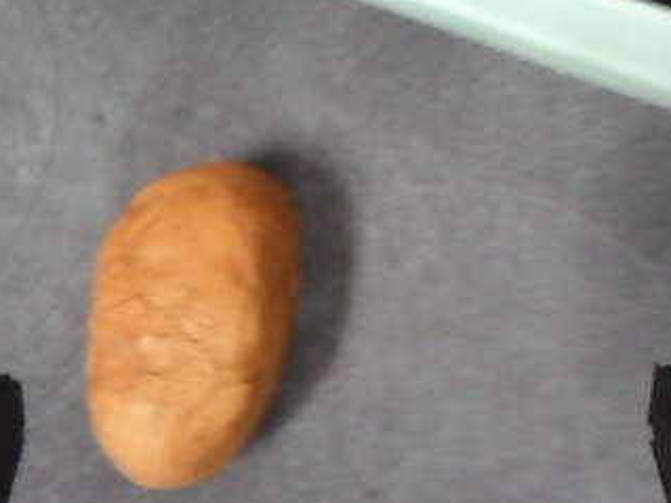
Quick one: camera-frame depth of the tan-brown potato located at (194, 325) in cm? I'd estimate 25.1 cm.
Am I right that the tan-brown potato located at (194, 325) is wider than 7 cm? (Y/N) N
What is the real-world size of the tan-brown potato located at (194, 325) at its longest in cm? Maybe 8.7 cm.
